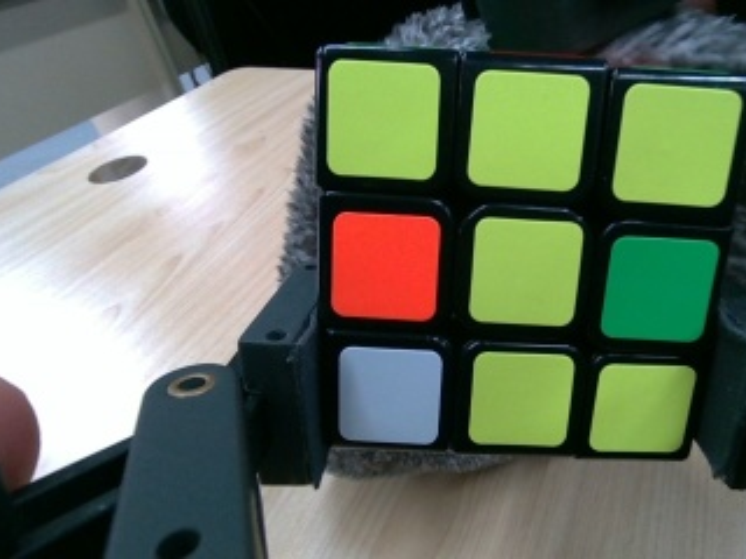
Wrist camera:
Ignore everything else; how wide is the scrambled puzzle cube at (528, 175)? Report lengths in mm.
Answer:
65 millimetres
